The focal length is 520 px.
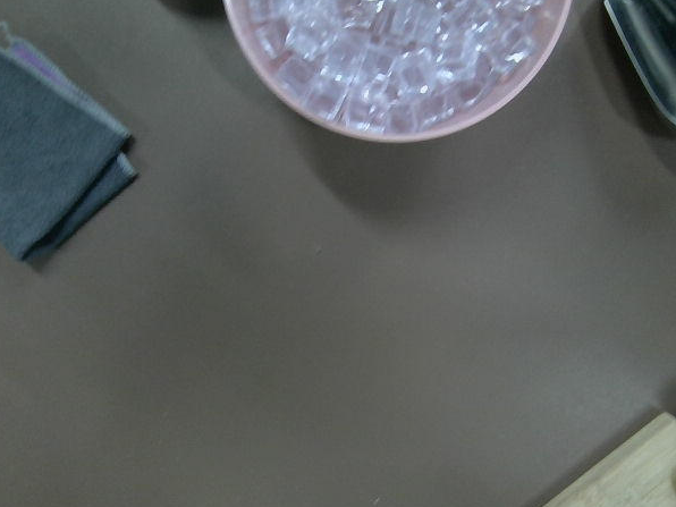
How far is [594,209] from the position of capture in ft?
1.305

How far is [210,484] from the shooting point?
0.414 m

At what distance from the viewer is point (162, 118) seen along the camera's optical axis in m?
0.390

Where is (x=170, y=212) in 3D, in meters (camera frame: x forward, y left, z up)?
(0.396, 0.127, 0.031)

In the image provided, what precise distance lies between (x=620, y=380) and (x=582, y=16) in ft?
0.908

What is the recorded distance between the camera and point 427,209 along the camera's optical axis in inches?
15.64

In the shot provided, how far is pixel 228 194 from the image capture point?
0.395 meters

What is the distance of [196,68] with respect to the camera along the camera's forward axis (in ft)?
1.271

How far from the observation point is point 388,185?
1.298 feet

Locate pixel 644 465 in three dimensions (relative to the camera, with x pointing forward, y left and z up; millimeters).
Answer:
(403, -236, -163)

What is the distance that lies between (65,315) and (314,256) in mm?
198

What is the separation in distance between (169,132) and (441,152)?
204 millimetres

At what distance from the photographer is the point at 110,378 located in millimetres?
407

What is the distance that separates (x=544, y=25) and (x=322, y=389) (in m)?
0.293

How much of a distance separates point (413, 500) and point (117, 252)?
0.302 m

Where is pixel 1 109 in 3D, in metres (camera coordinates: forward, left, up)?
(0.380, 0.245, 0.105)

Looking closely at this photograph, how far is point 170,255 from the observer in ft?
1.310

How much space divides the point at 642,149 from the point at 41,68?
450 millimetres
